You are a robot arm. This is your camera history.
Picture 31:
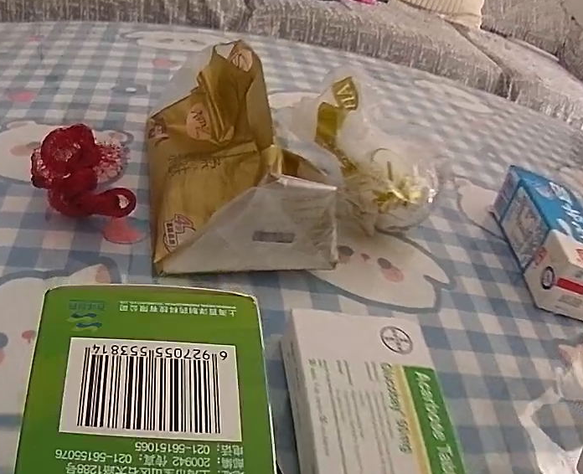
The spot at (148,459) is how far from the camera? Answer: 79 mm
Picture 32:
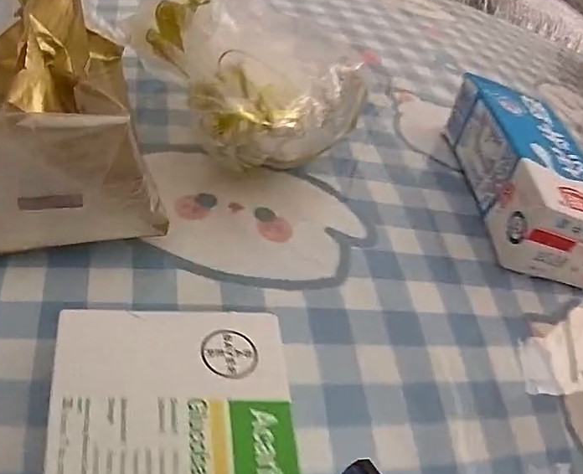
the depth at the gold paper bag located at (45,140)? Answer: 127 mm
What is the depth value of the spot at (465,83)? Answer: 272 mm
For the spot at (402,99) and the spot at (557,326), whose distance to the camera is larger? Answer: the spot at (402,99)
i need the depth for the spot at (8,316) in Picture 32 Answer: 144 mm
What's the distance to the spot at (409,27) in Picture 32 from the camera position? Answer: 436 mm
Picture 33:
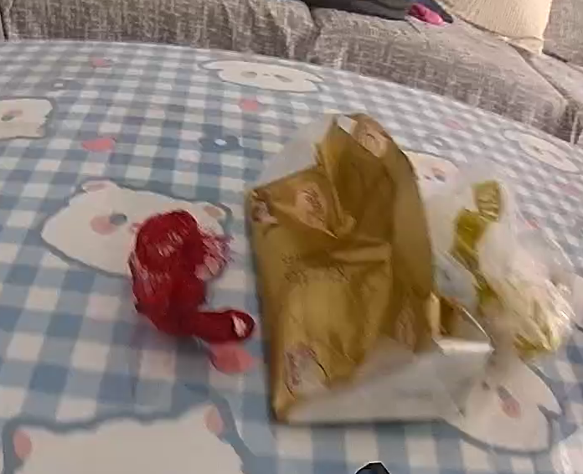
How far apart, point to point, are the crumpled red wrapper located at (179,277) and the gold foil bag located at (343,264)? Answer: 83 mm
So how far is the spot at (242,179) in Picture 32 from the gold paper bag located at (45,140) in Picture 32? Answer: 101 mm
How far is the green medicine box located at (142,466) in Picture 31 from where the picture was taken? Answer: 78 mm
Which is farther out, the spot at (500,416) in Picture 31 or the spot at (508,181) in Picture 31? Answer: the spot at (508,181) in Picture 31
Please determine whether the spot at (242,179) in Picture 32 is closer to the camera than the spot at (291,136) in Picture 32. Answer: no
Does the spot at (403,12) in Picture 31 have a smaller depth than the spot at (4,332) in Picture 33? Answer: no
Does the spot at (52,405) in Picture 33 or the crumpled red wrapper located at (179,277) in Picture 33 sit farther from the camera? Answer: the crumpled red wrapper located at (179,277) in Picture 33
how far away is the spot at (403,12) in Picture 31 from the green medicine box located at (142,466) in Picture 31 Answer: 1492 mm
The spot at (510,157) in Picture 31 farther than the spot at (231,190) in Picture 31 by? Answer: 235 mm
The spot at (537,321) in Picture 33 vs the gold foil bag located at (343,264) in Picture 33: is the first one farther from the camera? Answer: no
